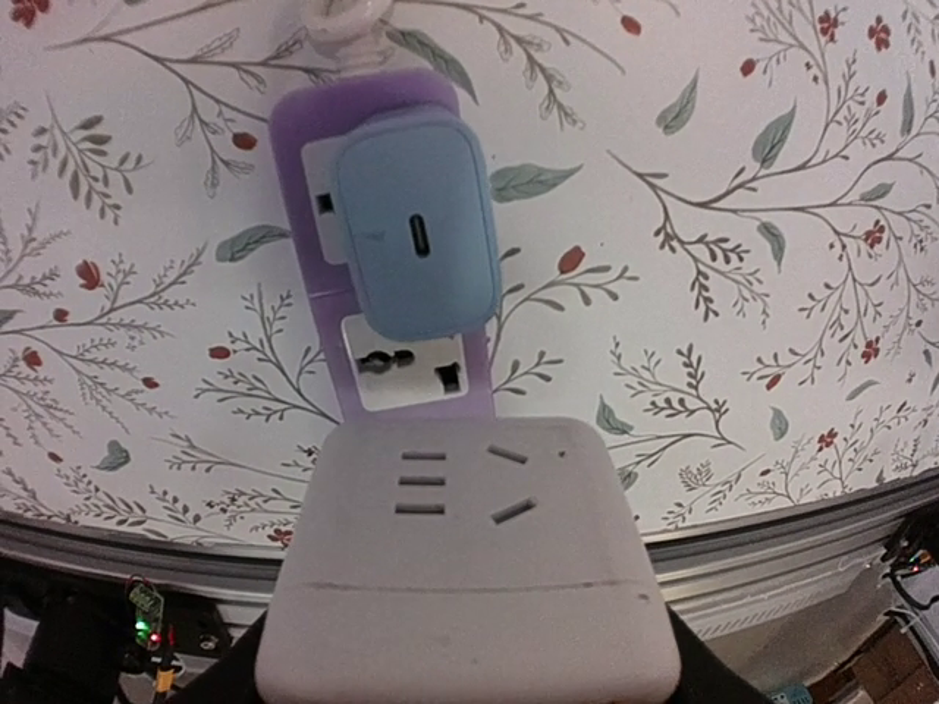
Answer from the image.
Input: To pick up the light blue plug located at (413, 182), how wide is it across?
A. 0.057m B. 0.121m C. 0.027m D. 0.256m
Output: C.
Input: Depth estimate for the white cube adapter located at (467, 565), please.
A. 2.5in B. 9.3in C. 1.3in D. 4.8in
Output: A.
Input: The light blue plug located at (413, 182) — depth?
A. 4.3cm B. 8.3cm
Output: B.
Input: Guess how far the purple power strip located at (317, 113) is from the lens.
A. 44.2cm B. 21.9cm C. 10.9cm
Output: C.
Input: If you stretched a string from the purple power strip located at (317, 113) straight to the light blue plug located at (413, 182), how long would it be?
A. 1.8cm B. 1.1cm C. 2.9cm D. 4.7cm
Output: D.
